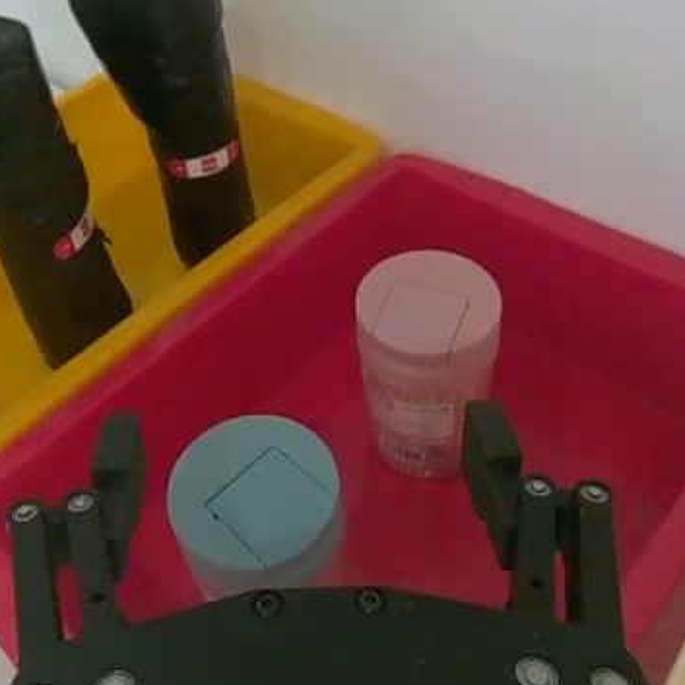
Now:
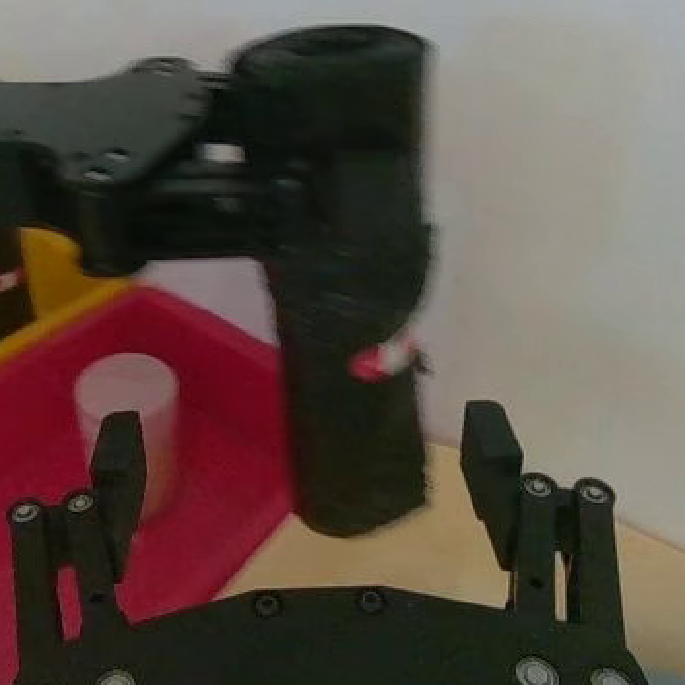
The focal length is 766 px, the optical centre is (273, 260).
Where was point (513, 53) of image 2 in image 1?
out of view
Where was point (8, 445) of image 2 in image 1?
[250, 379]
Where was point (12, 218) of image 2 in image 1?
moved
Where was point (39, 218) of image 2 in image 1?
moved
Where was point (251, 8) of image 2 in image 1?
out of view
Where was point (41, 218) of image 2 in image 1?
moved
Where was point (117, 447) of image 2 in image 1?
on the gripper
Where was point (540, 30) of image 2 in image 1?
out of view
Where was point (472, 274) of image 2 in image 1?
out of view
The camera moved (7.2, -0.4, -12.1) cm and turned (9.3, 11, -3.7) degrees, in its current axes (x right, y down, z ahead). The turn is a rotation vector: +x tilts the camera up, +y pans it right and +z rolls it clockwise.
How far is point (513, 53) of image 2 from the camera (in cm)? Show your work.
Same point in image 1: out of view, so can't triangulate
Depth ≈ 28.4 cm
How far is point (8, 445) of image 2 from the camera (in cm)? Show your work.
Same point in image 1: (250, 379)
Lens distortion: small
Without the rotation = (250, 379) rotated by (-9.3, -11, 3.7) degrees = (83, 509)
Parallax in x = 83 - 8 = 75 px
Pixels from centre = 83 - 273 = -190 px
Depth = (focal length * move right - pixels from centre * move ahead) / parallax = (766 * 7.2 - (-190) * (-12.1)) / 75 = (5515.2 - 2299) / 75 = 3216.2 / 75 = 42.9 cm
